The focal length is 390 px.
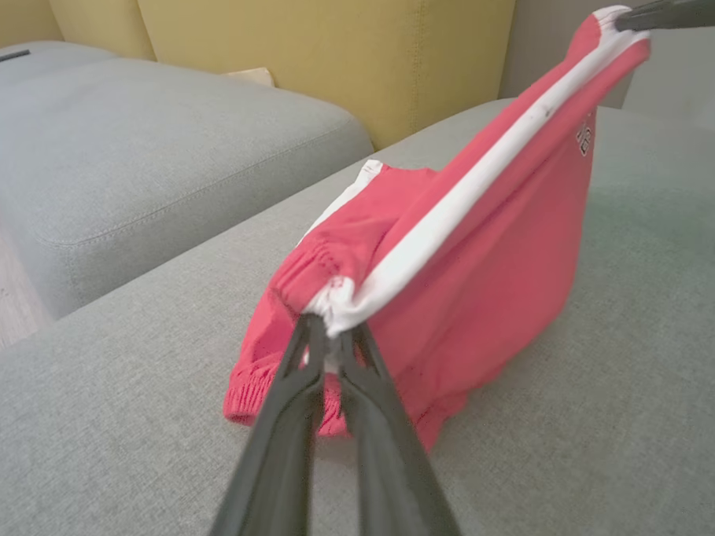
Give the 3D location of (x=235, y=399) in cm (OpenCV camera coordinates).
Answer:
(-6.1, 6.6, 18.6)

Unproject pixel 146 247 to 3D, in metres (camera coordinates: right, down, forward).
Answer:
(-0.261, -0.026, 0.460)

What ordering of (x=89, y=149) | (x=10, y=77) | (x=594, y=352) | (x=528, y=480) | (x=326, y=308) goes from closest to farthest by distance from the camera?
(x=326, y=308), (x=528, y=480), (x=594, y=352), (x=89, y=149), (x=10, y=77)

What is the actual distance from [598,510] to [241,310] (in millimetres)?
217

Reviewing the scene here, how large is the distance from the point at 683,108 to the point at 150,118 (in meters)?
1.076

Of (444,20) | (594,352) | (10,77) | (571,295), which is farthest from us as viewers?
(10,77)

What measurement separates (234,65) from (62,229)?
2.342ft

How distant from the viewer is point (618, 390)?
20.1cm

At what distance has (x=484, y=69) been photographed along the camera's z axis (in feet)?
2.481

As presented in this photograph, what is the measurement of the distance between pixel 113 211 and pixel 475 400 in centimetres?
46.4

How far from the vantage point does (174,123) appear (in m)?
0.605

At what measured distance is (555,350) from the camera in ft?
0.717

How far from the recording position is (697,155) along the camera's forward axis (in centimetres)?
41.1

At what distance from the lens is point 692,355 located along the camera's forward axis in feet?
0.717

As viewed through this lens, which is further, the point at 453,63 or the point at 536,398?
the point at 453,63

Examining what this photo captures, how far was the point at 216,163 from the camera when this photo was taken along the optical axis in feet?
1.755

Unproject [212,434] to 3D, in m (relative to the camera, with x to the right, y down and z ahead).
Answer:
(-0.073, 0.085, 0.186)

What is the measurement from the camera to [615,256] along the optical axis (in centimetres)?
28.0

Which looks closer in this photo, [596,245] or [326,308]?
[326,308]

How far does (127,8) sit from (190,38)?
1.375 ft

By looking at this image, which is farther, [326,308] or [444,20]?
[444,20]

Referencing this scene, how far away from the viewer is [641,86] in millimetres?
890

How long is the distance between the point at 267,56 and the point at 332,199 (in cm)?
65.8
